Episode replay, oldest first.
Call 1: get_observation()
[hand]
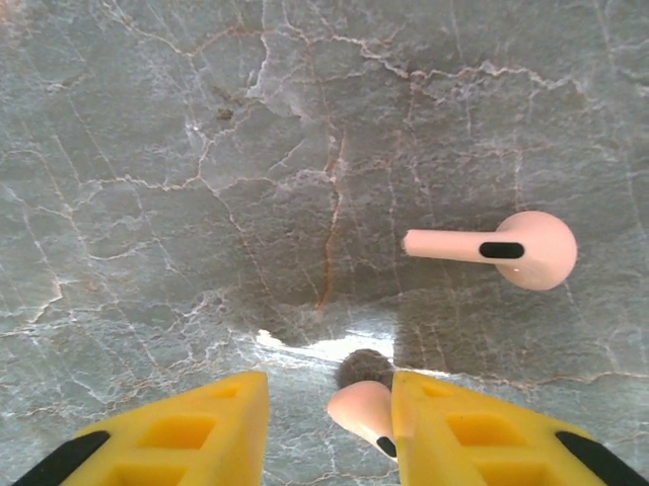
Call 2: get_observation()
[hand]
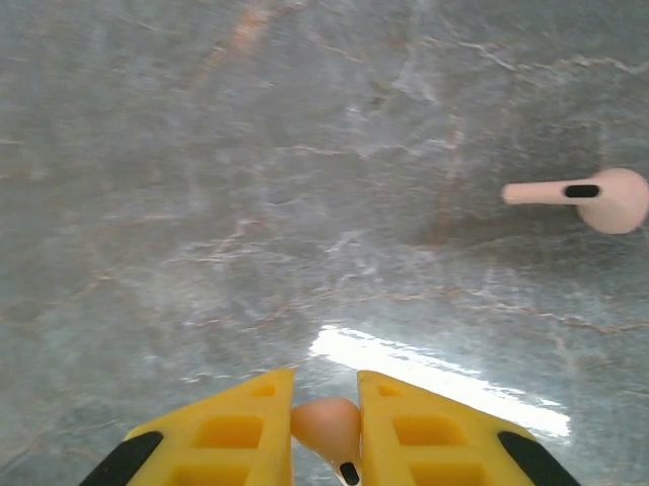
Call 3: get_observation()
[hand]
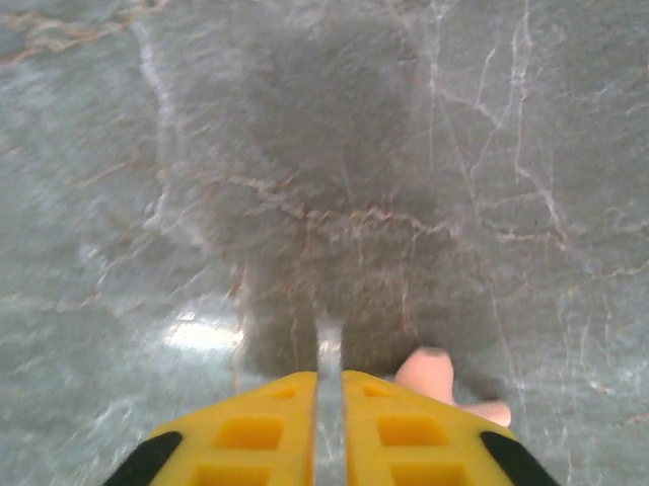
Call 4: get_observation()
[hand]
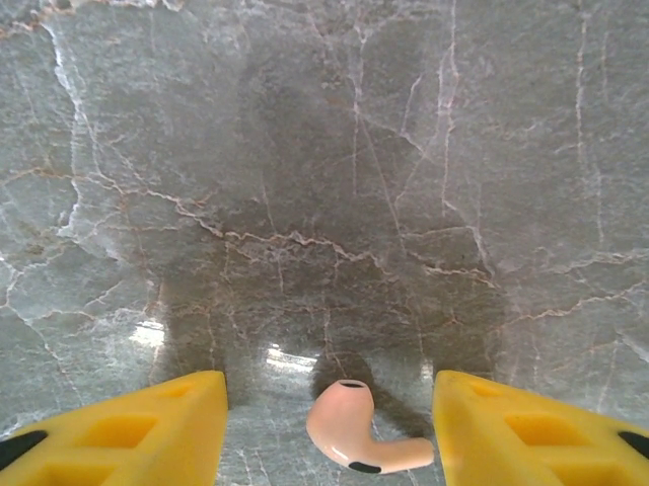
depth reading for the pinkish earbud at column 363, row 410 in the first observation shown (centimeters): 9.9
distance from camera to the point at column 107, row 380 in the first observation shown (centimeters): 12.2
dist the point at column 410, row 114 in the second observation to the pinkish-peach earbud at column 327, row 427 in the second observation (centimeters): 9.2
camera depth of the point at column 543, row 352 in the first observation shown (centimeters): 9.3
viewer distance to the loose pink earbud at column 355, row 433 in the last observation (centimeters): 8.6
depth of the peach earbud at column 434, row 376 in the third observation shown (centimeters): 8.9
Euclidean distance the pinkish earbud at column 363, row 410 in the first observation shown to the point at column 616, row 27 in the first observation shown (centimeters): 9.6
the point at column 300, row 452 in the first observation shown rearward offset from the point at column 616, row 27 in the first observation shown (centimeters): 4.6
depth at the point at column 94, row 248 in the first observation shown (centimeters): 10.7
